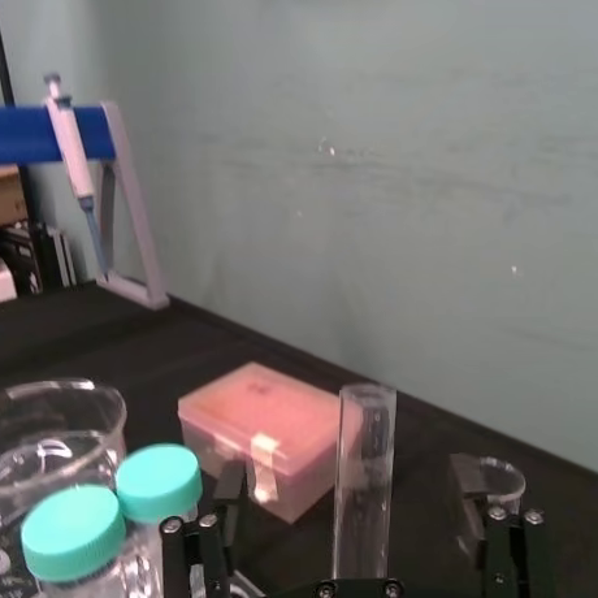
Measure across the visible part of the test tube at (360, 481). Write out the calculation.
Actual span ≈ 1.7 cm
Edge pixels: (335, 480), (390, 483)
Span in the image = sqrt((390 - 335)^2 + (483 - 480)^2) = 55 px
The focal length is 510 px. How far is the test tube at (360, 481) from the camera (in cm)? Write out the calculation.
Distance from the camera = focal length * actual span / span in the image = 510 * 1.7 / 55 = 15.8 cm
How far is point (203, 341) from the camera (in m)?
0.618
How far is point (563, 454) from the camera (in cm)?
71.6
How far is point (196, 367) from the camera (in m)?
0.558
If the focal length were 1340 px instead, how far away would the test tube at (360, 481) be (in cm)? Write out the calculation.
Distance from the camera = focal length * actual span / span in the image = 1340 * 1.7 / 55 = 41.4 cm
